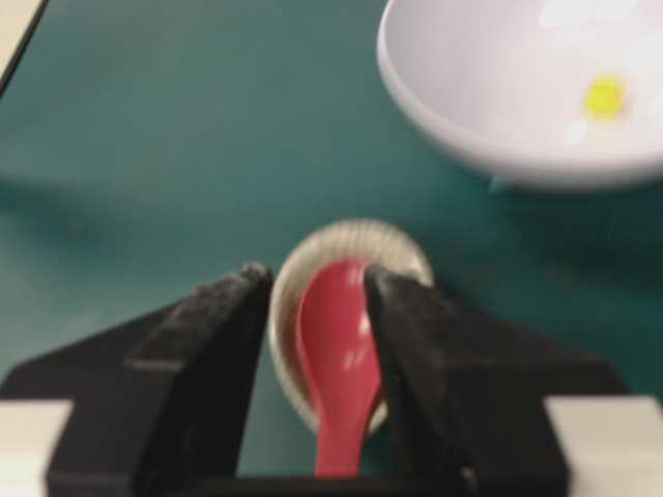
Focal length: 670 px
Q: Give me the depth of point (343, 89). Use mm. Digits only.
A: 358
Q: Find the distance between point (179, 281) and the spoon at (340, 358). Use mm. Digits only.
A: 105
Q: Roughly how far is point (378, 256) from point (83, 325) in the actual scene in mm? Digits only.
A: 141
